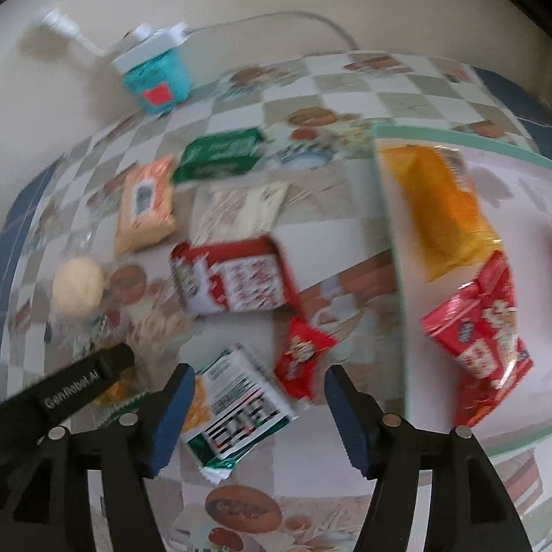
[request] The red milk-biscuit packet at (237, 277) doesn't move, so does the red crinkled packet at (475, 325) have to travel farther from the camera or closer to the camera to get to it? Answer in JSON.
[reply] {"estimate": "farther"}
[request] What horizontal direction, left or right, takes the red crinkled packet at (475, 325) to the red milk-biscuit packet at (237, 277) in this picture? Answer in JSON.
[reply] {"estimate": "left"}
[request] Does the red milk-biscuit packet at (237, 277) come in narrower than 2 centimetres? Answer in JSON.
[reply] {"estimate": false}
